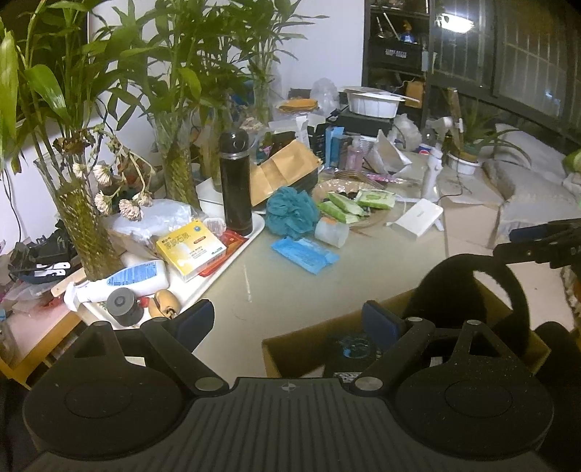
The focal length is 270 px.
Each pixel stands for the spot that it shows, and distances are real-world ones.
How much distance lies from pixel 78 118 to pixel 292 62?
4.758 ft

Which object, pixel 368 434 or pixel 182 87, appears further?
pixel 182 87

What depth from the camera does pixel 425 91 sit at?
118.4 centimetres

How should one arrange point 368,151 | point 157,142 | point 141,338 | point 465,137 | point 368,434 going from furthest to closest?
point 465,137 > point 368,151 > point 157,142 > point 141,338 > point 368,434

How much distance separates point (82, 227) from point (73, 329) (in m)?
0.38

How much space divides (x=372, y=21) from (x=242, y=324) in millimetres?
1599

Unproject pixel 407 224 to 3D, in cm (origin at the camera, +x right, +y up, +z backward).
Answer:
(30.1, 4.4, -63.5)

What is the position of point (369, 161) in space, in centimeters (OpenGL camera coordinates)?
(29.8, 29.2, -92.3)

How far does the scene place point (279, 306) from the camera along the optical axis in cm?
46.0

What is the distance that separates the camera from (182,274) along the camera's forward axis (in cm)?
46.9

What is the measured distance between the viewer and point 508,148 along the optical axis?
1.34m

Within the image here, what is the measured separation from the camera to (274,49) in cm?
75.1

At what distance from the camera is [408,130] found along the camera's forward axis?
112.2 cm

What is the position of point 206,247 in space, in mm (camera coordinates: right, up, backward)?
(-161, -11, -519)

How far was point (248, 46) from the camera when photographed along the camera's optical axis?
676 mm

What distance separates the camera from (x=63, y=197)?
332 millimetres

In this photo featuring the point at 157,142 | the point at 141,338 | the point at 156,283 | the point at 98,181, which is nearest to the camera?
the point at 141,338

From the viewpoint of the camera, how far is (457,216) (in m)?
1.27

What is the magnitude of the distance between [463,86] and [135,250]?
2364mm

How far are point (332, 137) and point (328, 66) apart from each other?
0.81m

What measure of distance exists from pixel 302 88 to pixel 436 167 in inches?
45.24

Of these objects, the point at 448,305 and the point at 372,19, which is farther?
the point at 372,19

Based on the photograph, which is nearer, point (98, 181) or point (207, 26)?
point (98, 181)
